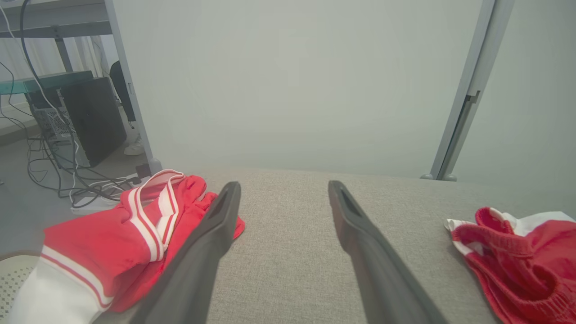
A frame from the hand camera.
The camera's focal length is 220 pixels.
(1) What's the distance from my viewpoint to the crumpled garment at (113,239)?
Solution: around 20.6 cm
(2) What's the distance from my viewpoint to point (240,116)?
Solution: around 70.3 cm
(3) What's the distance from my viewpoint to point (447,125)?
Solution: around 63.8 cm
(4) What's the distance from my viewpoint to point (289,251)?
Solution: around 25.8 cm
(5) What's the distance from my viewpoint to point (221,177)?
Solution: around 44.7 cm
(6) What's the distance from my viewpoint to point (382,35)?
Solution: around 55.5 cm
